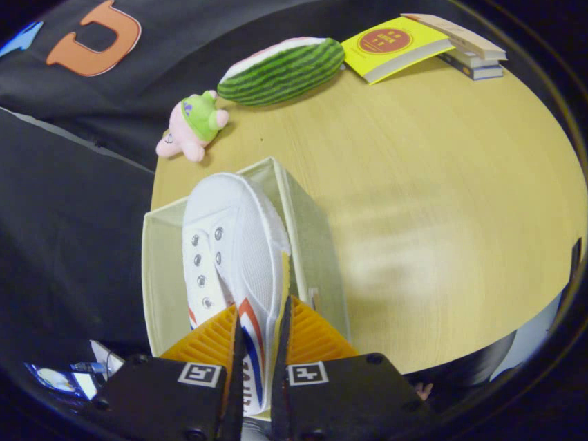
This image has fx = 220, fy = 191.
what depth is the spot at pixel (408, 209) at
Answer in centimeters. 29 centimeters, roughly.
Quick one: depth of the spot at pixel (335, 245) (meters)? Its depth is about 0.32 meters.
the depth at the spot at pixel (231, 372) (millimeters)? Close to 69 millimeters.
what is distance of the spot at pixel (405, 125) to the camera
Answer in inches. It's 12 inches away.
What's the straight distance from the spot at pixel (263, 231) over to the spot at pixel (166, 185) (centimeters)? ~54 centimeters
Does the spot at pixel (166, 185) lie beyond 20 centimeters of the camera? Yes
